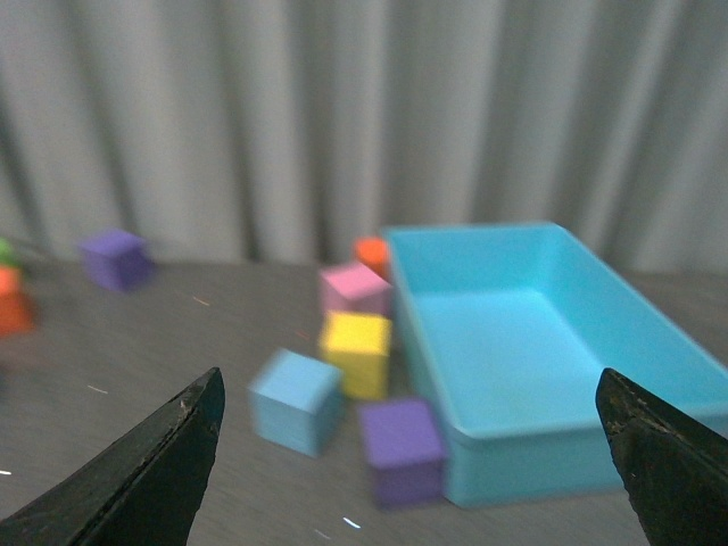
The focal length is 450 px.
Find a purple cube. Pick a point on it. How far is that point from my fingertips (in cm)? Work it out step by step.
Where the fingertips would meet: pixel (400, 380), depth ≈ 10.0 cm
Purple cube: pixel (403, 443), depth ≈ 34.8 cm
Forward = object depth − fingertip depth = 34.8 − 10.0 = 24.8 cm
Right of the fingertips ≈ 2.2 cm
Down from the fingertips ≈ 10.4 cm
Straight-line distance = √(forward² + right² + down²) = √(24.8² + 2.2² + 10.4²) = 27.0 cm
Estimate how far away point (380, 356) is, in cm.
44.2
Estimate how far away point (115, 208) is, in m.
0.667
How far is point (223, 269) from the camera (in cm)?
68.1
